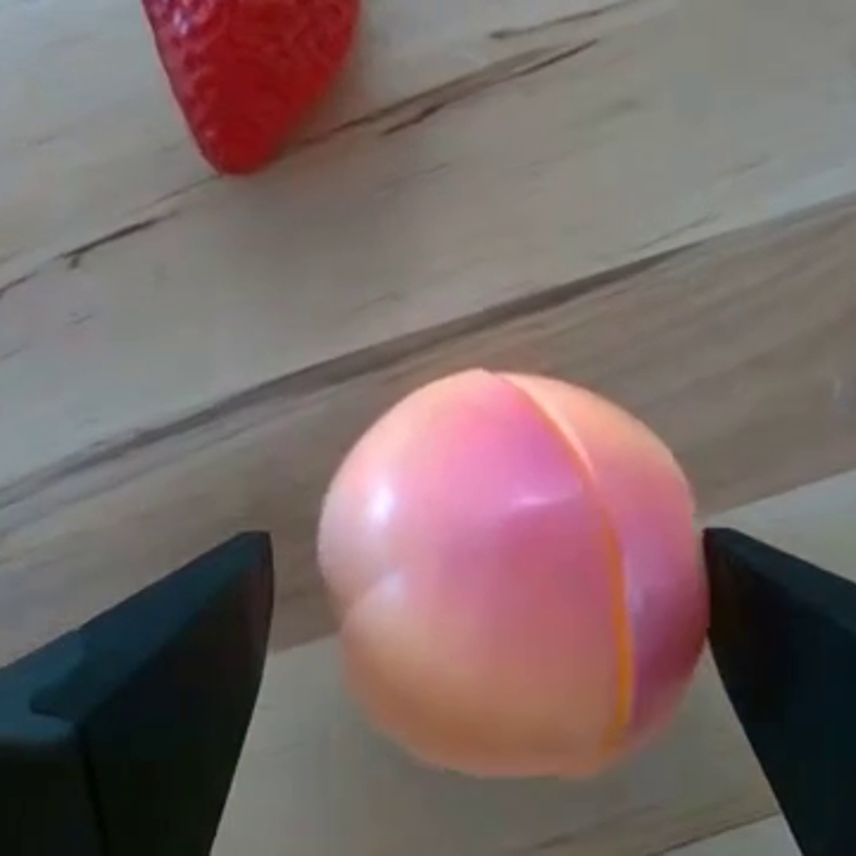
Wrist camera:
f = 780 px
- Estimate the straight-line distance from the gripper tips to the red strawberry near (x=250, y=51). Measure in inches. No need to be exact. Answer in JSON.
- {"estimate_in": 3}
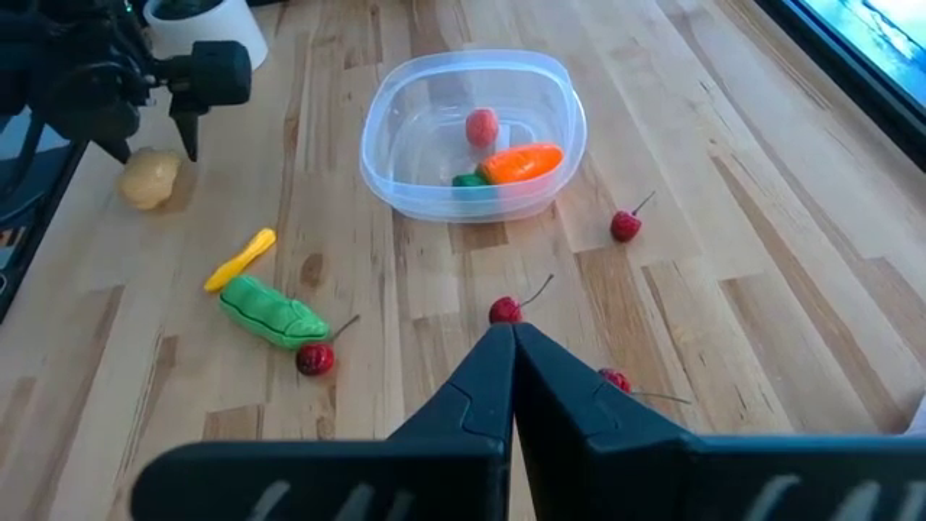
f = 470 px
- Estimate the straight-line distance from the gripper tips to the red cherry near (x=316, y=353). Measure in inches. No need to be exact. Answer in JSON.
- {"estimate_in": 9}
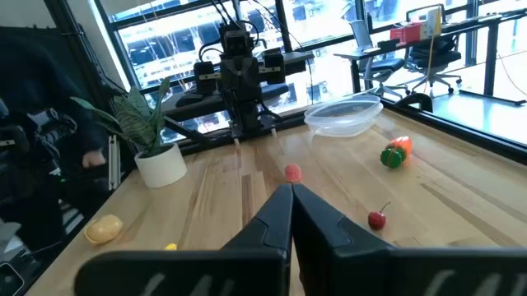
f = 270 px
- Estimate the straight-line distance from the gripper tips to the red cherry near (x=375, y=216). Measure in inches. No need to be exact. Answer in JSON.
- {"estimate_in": 11}
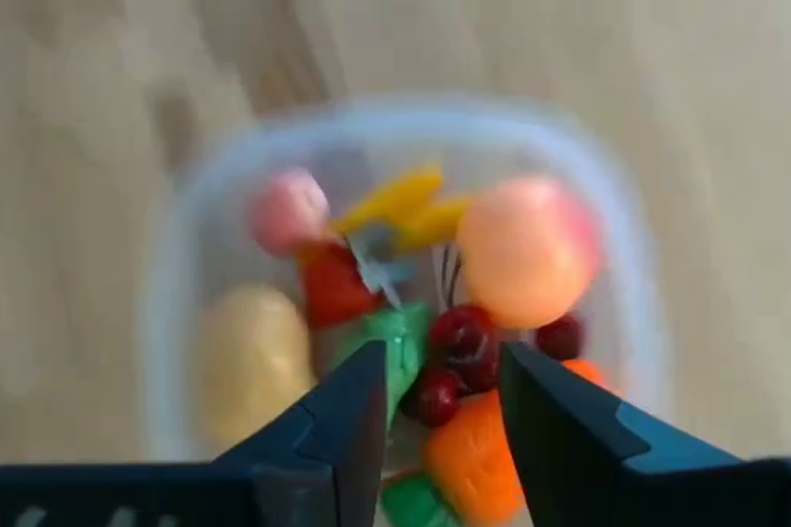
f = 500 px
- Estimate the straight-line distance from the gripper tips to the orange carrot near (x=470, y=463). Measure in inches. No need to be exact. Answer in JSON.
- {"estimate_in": 3}
